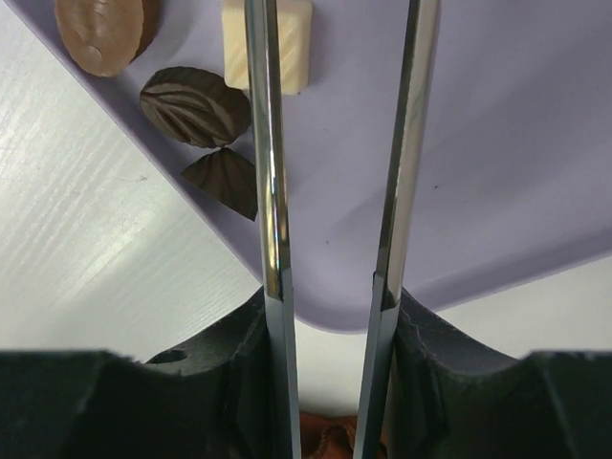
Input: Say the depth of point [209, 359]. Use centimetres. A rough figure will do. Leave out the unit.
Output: 7
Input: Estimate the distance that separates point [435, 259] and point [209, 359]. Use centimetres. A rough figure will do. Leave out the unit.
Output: 13
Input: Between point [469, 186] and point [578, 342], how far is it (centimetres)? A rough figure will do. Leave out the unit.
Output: 12
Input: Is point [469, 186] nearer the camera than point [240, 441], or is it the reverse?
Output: point [240, 441]
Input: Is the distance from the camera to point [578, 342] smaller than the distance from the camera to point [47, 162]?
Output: no
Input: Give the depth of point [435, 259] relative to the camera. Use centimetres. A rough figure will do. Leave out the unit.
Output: 18
